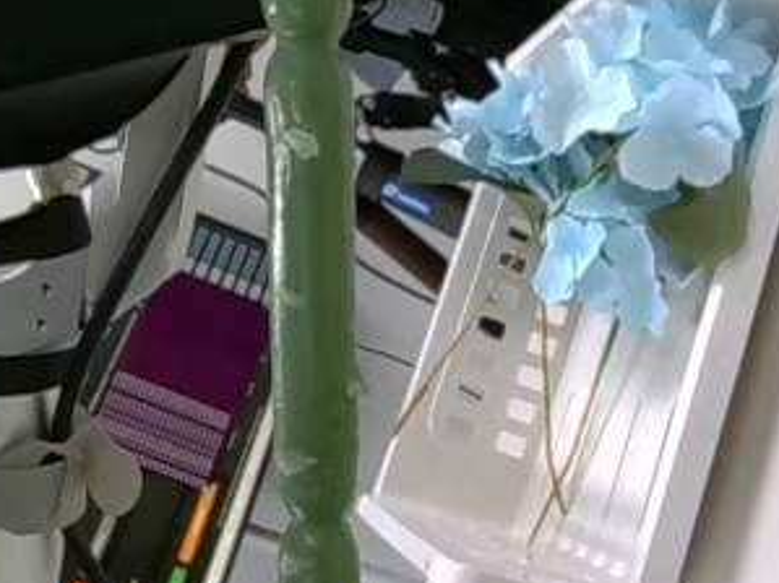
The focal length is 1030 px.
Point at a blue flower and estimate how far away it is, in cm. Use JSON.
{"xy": [696, 134], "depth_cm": 51.4}
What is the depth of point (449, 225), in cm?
109.3
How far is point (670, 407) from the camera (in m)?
0.58
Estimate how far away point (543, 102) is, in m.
0.55
